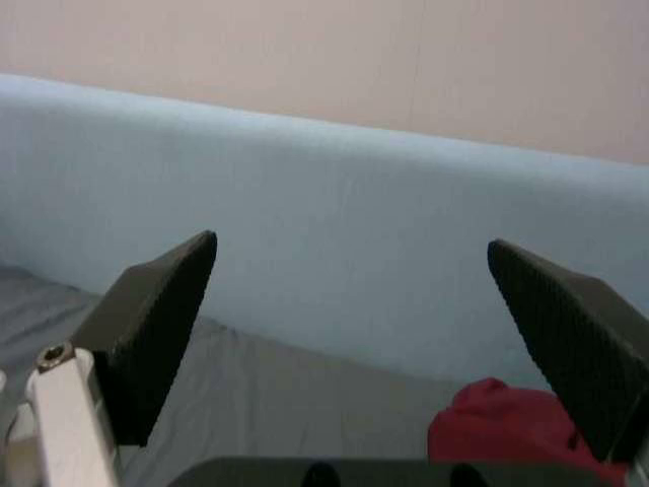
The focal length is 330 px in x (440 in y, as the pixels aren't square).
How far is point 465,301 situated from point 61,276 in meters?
1.01

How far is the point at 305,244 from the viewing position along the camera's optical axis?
0.72 metres

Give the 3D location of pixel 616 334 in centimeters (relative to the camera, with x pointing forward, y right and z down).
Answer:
(7.6, 6.9, 1.5)

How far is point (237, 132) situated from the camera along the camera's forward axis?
2.344ft

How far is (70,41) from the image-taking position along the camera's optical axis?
869 mm

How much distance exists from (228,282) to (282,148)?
266mm

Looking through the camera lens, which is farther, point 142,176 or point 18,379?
point 142,176

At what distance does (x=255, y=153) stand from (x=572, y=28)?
0.69 m

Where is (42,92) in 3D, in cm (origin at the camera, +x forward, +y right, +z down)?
(79.5, -68.5, -28.5)

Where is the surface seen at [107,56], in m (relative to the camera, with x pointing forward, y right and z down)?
(0.861, -0.568, -0.381)

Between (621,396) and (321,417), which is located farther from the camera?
(321,417)

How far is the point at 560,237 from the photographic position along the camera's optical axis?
2.063ft

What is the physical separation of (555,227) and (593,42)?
319 millimetres

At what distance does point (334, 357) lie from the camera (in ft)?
2.38

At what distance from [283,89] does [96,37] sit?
51.3 centimetres

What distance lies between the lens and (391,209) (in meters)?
0.68

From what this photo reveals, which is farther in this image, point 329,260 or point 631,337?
point 329,260

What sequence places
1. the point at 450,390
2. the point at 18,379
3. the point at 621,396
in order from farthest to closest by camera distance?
1. the point at 450,390
2. the point at 18,379
3. the point at 621,396

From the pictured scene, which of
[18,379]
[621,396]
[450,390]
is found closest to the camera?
[621,396]

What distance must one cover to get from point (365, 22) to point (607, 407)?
783mm

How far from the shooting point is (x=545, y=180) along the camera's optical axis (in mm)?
621

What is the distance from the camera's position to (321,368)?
2.236 feet

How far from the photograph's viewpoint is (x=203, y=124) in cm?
72.8
